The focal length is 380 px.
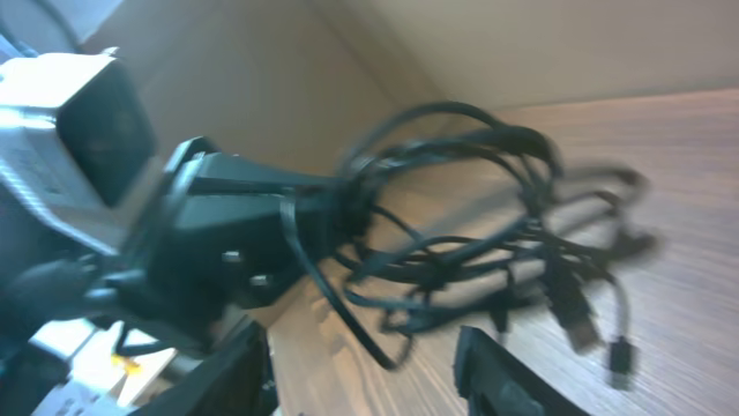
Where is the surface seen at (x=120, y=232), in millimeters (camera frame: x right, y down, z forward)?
(-99, 10, 150)

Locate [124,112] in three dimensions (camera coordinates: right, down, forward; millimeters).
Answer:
(-97, -38, 149)

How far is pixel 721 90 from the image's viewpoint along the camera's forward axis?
1.522ft

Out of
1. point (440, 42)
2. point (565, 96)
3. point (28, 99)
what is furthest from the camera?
point (440, 42)

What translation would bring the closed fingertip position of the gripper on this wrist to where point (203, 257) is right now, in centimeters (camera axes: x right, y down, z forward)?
(-6.7, -1.4, 6.0)

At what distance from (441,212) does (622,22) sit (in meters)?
0.412

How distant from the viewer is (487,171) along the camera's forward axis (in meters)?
0.727

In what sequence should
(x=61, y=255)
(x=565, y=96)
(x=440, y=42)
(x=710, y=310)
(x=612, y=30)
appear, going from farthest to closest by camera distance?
(x=440, y=42), (x=565, y=96), (x=612, y=30), (x=710, y=310), (x=61, y=255)

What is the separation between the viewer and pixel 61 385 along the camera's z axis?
399mm

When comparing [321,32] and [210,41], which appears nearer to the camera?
[210,41]

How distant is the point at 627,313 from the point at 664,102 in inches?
12.99

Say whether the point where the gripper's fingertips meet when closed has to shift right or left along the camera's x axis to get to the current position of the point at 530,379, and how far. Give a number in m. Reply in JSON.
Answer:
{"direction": "right", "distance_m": 0.029}

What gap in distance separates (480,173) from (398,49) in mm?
410

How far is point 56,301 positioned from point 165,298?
0.080 meters

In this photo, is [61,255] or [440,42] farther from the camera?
[440,42]

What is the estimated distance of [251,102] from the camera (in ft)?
2.825

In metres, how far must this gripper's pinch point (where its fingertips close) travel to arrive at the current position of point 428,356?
0.478

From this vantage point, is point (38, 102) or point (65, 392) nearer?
point (38, 102)

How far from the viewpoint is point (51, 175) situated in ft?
0.419

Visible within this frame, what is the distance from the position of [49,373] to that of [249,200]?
0.414 metres

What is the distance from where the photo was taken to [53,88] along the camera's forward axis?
121 millimetres

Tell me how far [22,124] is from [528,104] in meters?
0.817

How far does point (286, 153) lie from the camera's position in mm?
908

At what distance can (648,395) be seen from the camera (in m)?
0.320

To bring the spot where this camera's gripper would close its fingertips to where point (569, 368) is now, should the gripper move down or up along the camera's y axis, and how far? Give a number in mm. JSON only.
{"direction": "down", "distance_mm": 130}

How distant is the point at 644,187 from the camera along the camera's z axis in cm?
45.3

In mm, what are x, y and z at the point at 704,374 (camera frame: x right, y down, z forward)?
(276, 136, 302)
